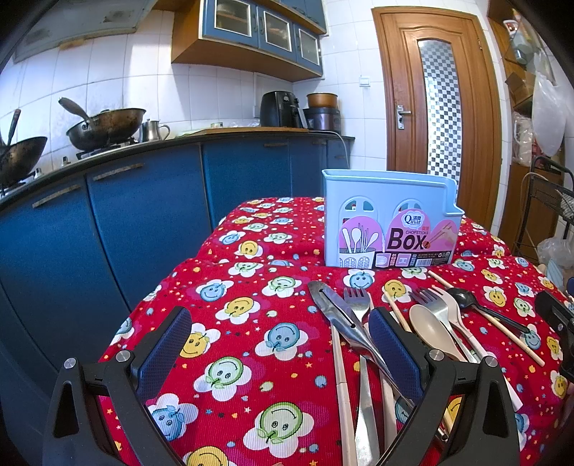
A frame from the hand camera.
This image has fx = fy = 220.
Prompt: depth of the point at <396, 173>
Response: 25.5 cm

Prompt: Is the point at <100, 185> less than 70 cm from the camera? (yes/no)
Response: Yes

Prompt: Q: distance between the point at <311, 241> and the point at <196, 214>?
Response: 50.2 cm

